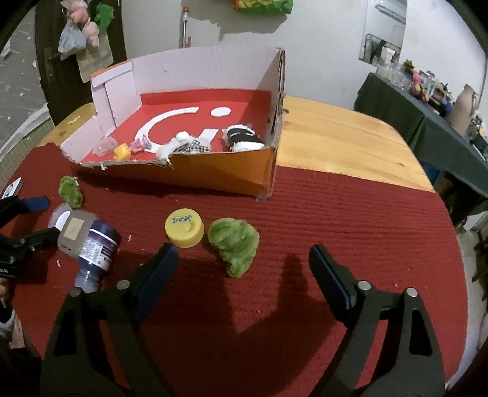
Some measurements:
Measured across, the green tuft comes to 0.029 m.
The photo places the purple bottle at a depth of 0.106 m.
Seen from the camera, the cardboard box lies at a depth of 0.137 m.
